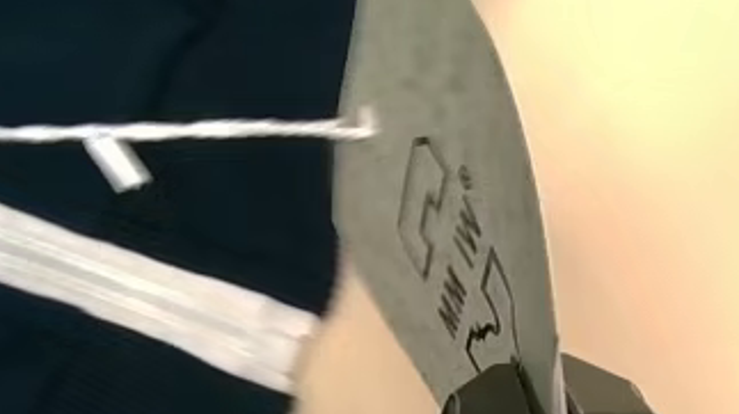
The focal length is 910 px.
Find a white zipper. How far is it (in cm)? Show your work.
Pixel: (250, 335)
Edge pixels: (3, 284), (29, 215)
Apparent size = sqrt((29 - 3)^2 + (284 - 215)^2) = 74 px
Actual size ≈ 1.4 cm
Depth = focal length * actual size / apparent size = 910 * 1.4 / 74 = 17.2 cm
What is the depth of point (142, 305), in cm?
16.4
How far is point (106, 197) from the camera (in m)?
0.170
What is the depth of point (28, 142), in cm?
17.5
